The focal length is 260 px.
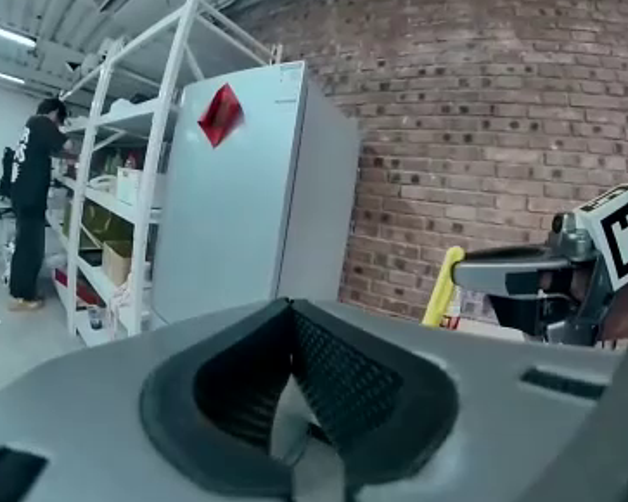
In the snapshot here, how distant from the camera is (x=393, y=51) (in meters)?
0.976

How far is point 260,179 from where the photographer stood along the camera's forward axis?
63.3 cm

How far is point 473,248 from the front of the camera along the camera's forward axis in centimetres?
97.5

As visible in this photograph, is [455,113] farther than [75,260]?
No

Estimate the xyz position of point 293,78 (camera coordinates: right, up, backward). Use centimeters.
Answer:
(-4.6, 42.8, -55.6)

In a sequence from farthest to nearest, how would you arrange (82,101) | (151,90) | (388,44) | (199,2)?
(82,101) > (151,90) > (388,44) > (199,2)

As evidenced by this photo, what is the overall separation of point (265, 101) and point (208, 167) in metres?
0.269

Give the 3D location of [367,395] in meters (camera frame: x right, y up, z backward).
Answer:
(0.015, -0.041, -0.074)

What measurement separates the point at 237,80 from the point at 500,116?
3.321 ft

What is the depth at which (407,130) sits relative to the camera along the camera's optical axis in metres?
1.021

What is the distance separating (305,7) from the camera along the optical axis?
3.702ft

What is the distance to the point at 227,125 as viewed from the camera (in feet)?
2.141

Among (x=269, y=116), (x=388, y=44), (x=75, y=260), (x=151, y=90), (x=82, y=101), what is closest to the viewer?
(x=269, y=116)

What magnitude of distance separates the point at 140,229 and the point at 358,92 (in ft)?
3.693

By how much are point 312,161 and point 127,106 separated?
0.963 meters

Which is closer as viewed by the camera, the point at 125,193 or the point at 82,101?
the point at 125,193

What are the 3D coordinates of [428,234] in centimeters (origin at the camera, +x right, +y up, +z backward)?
(46.6, 5.2, -104.7)

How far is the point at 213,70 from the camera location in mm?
1196

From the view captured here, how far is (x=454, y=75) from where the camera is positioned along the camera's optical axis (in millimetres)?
886

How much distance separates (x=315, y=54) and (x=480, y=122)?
2.997ft

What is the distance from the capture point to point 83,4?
1.281m

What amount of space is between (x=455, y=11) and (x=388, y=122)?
2.146ft
